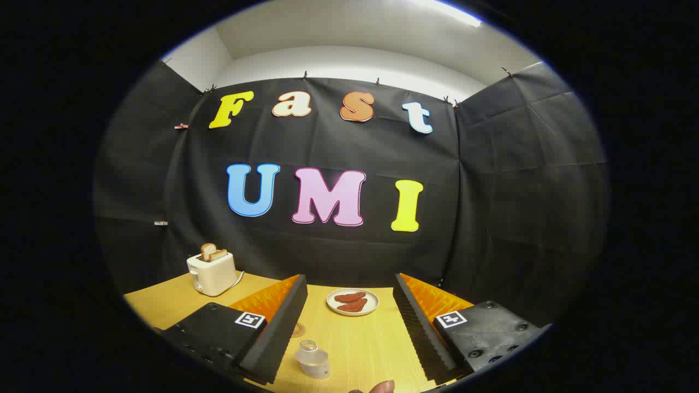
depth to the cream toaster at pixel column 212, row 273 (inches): 17.3
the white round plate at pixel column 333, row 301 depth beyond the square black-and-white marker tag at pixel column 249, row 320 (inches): 19.3
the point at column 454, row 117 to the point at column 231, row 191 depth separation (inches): 6.7
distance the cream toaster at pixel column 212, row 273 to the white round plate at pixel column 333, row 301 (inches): 18.1
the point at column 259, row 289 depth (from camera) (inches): 23.2
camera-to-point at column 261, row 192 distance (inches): 32.2
